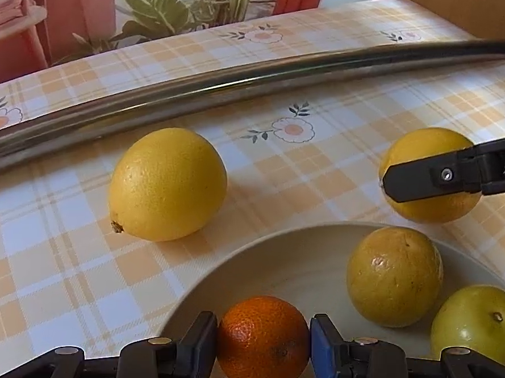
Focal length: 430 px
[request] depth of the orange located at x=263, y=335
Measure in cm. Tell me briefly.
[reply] Approximately 13.6 cm.
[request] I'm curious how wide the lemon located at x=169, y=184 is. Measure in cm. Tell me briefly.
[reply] About 5.7 cm.
